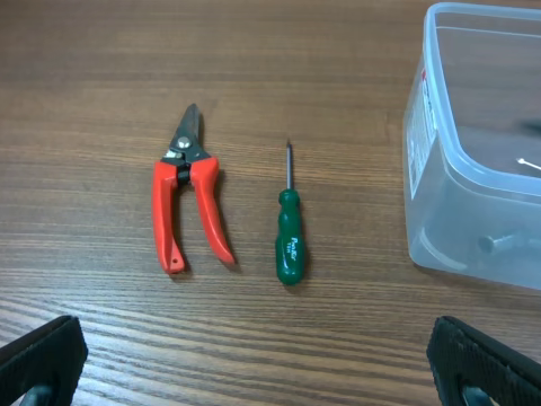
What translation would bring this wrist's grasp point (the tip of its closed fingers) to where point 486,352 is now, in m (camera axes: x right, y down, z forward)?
(0.047, -0.004, -0.021)

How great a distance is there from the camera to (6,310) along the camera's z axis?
0.219 meters

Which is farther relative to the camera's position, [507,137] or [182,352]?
[507,137]

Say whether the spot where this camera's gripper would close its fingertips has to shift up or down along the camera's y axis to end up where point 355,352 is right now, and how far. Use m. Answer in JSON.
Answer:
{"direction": "down", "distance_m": 0.051}

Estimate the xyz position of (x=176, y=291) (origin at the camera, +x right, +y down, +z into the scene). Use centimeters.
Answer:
(-6.0, 5.6, 23.1)

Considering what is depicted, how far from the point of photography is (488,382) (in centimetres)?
7.3

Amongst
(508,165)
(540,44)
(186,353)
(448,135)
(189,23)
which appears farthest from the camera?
(189,23)

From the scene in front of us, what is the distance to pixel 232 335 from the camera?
0.214 metres

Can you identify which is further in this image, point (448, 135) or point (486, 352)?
point (448, 135)

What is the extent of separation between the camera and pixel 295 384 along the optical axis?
0.649ft

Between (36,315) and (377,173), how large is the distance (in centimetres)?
26.1

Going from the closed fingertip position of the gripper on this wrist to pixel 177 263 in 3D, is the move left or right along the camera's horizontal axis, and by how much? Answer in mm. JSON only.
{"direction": "left", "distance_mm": 55}

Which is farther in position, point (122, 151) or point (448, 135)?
point (122, 151)

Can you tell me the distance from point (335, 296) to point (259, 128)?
17.2 cm

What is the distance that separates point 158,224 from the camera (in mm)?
244

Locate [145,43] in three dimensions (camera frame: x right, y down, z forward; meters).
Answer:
(-0.150, -0.192, 0.435)

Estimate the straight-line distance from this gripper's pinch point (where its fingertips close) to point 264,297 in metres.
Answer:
0.136

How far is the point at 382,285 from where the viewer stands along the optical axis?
0.775 ft

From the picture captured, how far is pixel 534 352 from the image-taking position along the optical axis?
0.694 feet

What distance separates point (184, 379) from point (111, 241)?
0.110 meters

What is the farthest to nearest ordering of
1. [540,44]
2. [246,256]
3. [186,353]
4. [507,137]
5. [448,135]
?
[507,137]
[540,44]
[246,256]
[186,353]
[448,135]

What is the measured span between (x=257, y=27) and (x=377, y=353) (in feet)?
1.335

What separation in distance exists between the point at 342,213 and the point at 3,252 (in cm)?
24.0

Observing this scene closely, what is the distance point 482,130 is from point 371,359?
0.241 metres

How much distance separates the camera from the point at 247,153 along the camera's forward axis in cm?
31.2

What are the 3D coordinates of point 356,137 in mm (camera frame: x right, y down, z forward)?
(77, -59, 329)

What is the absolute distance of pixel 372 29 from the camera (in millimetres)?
463
